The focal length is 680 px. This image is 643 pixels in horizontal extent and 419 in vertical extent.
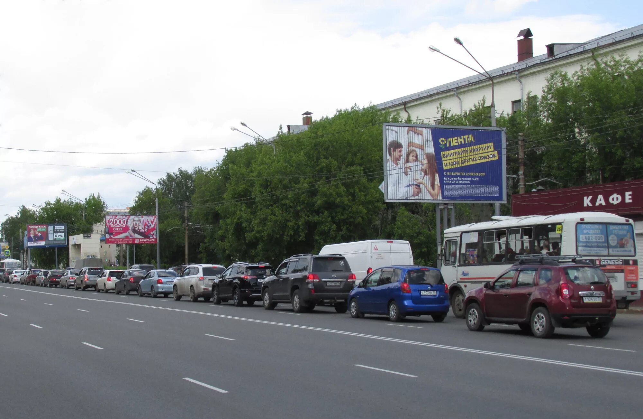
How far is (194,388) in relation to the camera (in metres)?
9.05

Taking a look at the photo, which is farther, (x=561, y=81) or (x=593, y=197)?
(x=561, y=81)

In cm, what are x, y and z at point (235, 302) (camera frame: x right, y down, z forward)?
(-357, 385, 2822)

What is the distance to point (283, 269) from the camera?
2495cm

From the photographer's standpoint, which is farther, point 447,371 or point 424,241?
point 424,241

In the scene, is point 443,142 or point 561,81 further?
point 561,81

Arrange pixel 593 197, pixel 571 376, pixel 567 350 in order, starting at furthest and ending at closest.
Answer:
pixel 593 197 > pixel 567 350 > pixel 571 376

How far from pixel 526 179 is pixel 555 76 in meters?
6.38

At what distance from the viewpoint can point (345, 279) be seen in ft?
76.6

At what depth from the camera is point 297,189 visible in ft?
140

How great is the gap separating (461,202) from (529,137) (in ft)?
28.6

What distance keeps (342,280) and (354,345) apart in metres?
9.61

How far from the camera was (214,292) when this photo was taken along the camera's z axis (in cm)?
2978

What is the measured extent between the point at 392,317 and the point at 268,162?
93.9 ft

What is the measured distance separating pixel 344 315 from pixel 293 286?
93.7 inches

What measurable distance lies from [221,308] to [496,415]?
2025 cm

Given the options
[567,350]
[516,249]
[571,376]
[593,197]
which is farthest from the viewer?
[593,197]

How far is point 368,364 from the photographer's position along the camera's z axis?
36.3ft

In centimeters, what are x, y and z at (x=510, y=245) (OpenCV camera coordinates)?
(564, 106, 2044)

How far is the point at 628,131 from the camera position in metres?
34.7

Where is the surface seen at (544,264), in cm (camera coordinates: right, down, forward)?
(491, 120, 1505)

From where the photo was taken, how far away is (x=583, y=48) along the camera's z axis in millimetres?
43594

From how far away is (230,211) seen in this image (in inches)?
1967
